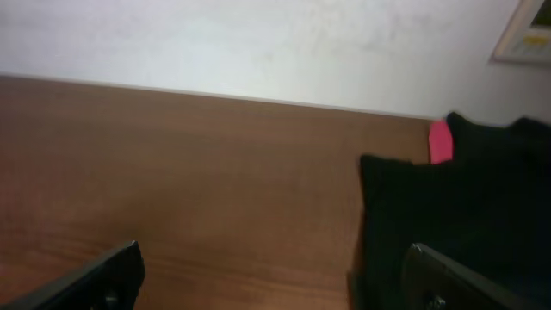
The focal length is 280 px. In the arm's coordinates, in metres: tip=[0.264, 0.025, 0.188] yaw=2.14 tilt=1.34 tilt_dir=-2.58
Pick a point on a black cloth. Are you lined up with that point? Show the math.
Black cloth: at (466, 206)
Where the gripper would land, going straight down: below the image
Gap right in the image ≈ 0.274 m
Gap up in the image ≈ 0.207 m
Image right, in the arm's axes = (cos(yaw), sin(yaw)) = (cos(2.14), sin(2.14)) = (-0.539, 0.842)
Image up, in the arm's axes = (-sin(yaw), cos(yaw)) = (-0.842, -0.539)
Move = gap right × image right + gap up × image up = 0.274 × (-0.539, 0.842) + 0.207 × (-0.842, -0.539) = (-0.322, 0.119) m
Target = tip + move = (0.264, 0.025) + (-0.322, 0.119) = (-0.058, 0.144) m
Distance to move = √((-0.322)² + 0.119²) = 0.343 m
Lined up (within 0.02 m)? 0.343 ≥ 0.02, so no
